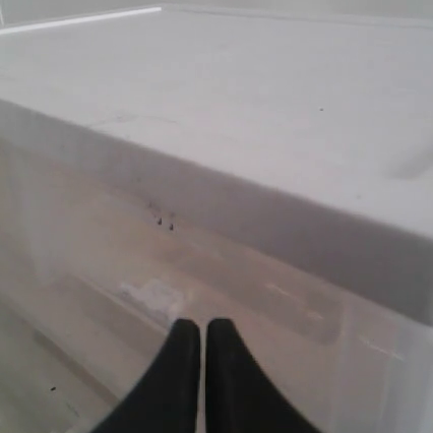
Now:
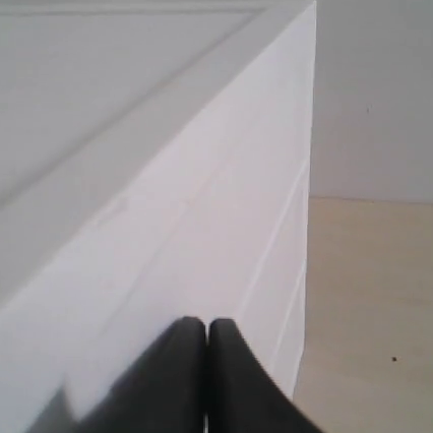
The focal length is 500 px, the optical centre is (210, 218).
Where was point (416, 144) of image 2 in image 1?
out of view
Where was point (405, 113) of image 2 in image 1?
out of view
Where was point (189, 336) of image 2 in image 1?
on the gripper
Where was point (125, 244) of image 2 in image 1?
out of view
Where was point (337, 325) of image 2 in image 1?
out of view
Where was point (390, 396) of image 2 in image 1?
out of view
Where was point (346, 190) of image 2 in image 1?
out of view
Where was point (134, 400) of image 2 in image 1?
on the gripper
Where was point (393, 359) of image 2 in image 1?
out of view
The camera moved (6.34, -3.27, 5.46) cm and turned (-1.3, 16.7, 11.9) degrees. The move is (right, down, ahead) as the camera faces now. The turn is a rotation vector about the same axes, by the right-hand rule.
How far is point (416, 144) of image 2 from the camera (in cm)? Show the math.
Match in image 1: out of view, so can't triangulate
Depth by eye ≈ 47.7 cm
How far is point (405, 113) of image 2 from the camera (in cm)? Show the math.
Match in image 1: out of view, so can't triangulate
Depth by eye ≈ 46.6 cm
